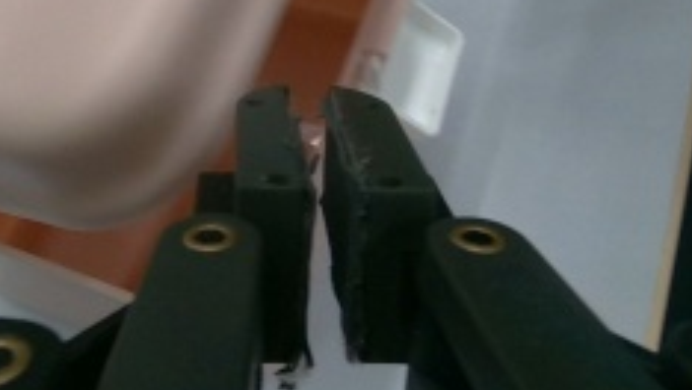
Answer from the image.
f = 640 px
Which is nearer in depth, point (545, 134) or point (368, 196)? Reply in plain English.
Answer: Point (368, 196) is the nearer one.
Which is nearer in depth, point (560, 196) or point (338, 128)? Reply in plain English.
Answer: Point (338, 128) is the nearer one.
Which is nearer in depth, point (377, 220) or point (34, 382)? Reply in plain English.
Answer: Point (34, 382) is the nearer one.
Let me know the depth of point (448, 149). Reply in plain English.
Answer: Close to 0.325 m.
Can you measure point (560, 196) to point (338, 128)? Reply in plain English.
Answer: That's roughly 0.237 m.
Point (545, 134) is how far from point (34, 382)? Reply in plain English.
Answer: Somewhere around 0.308 m.
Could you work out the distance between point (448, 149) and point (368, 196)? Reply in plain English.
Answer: Somewhere around 0.247 m.
